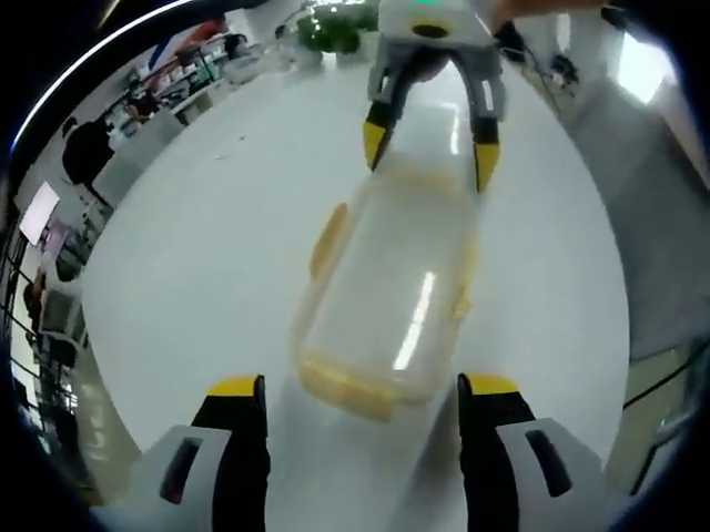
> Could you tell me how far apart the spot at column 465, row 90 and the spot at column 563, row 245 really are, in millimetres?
about 392 millimetres
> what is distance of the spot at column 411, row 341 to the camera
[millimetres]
about 147 millimetres
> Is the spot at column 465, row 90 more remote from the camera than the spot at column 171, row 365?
yep
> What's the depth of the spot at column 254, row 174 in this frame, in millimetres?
about 275 millimetres
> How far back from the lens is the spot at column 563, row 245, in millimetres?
about 160 millimetres
